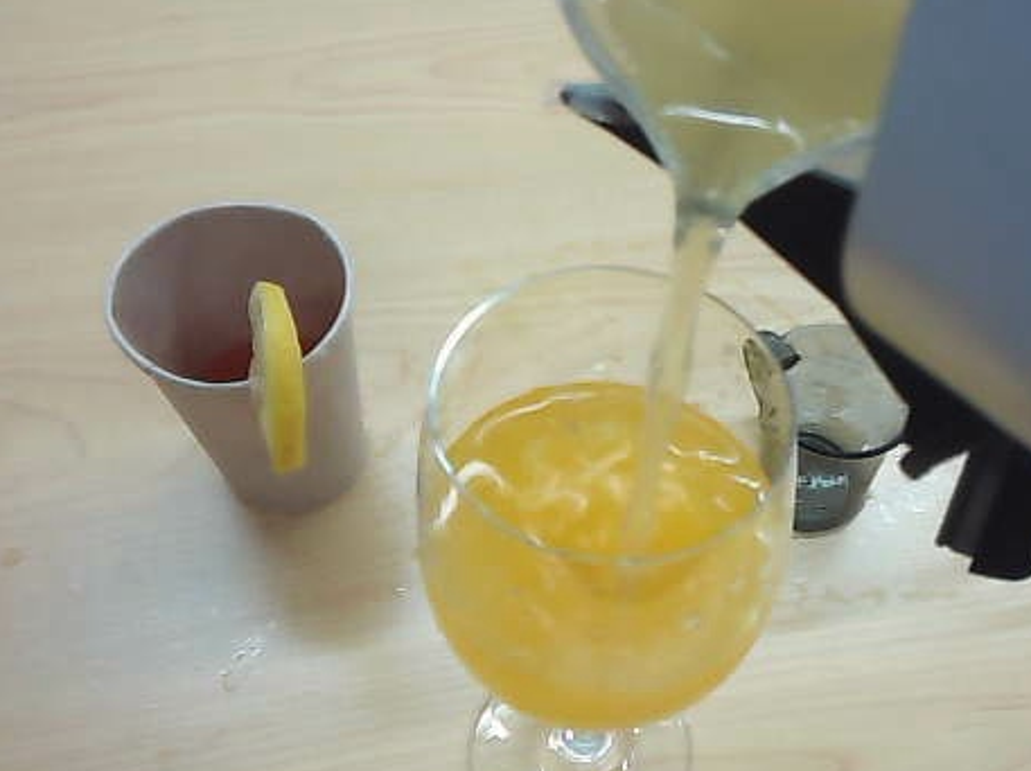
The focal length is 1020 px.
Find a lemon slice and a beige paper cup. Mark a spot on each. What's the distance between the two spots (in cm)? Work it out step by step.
Lemon slice: pixel (278, 379), depth ≈ 27.1 cm
Beige paper cup: pixel (179, 296), depth ≈ 34.4 cm
Gap across the image ≈ 6.9 cm
Depth gap = 34.4 − 27.1 = 7.3 cm
Total distance = √(gap across the image² + depth gap²) = √(6.9² + 7.3²) = 10.0 cm
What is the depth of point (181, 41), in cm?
51.0
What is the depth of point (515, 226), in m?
0.47
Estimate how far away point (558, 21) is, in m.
0.54
